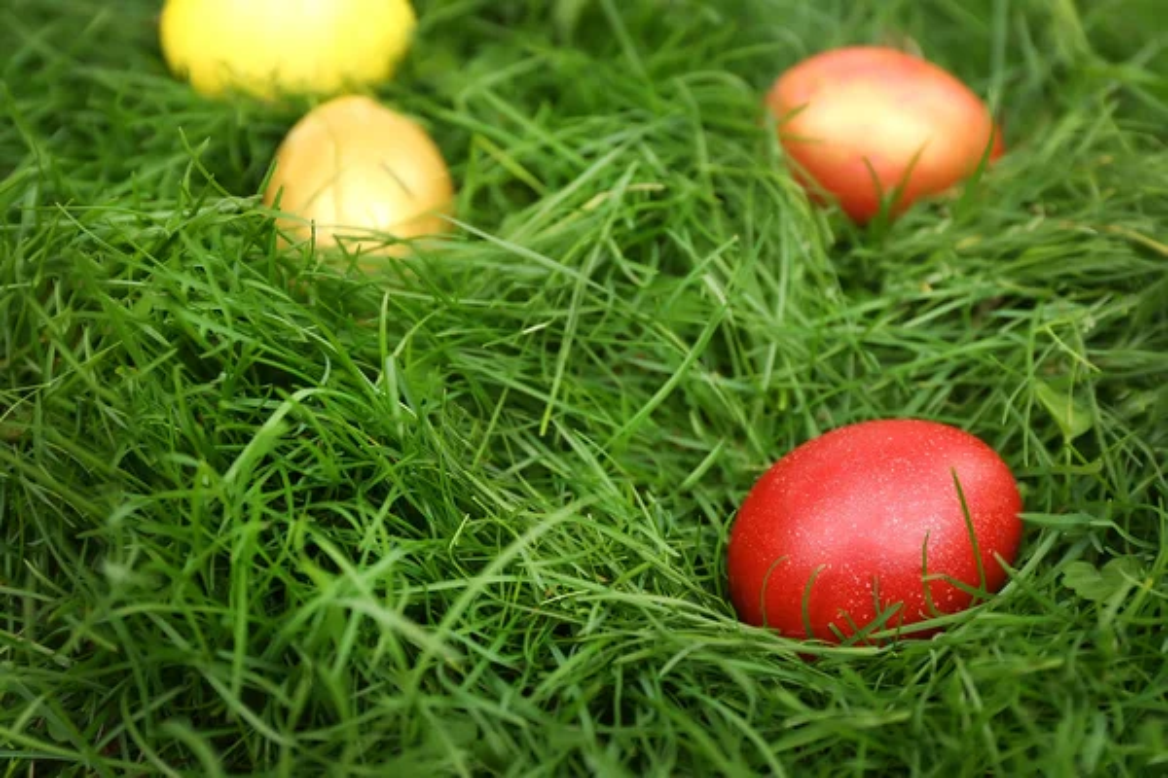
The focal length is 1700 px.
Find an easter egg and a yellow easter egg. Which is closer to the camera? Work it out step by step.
Easter egg: at (875, 531), depth ≈ 33.5 cm
Yellow easter egg: at (361, 179), depth ≈ 38.6 cm
Comparison: 33.5 < 38.6
Answer: easter egg
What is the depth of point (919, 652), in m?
0.328
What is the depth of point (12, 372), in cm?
35.3
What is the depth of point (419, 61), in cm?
44.7
